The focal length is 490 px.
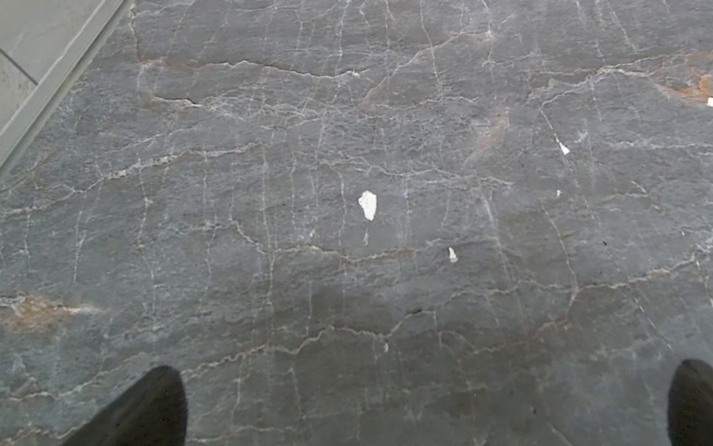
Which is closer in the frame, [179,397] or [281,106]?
[179,397]

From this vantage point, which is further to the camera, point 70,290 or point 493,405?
point 70,290

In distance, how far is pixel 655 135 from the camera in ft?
0.53

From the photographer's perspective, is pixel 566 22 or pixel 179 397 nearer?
pixel 179 397

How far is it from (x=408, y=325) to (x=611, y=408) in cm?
6.0

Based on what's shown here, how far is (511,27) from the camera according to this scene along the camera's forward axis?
196 millimetres

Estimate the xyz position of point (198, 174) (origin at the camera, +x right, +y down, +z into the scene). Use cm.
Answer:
(-6.0, -1.9, 20.1)

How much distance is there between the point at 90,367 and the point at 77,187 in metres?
0.07

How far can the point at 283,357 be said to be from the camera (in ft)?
0.54

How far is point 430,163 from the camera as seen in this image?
0.18 metres

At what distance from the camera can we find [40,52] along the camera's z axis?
307 mm

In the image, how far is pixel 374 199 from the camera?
178 millimetres

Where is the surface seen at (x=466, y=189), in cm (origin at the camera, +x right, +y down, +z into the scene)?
(3.9, -1.1, 17.1)

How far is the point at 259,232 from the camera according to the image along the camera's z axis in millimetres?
183

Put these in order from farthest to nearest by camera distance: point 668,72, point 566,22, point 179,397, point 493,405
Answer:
point 566,22, point 668,72, point 493,405, point 179,397

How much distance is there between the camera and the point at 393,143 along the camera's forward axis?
185 mm

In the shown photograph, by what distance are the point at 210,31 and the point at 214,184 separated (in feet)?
0.27

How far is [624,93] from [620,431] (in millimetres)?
108

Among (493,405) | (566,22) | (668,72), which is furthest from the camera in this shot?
(566,22)

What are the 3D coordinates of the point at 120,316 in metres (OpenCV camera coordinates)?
(-0.076, 0.026, 0.183)

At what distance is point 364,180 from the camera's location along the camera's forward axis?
0.18 meters

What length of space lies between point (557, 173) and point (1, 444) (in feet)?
0.61
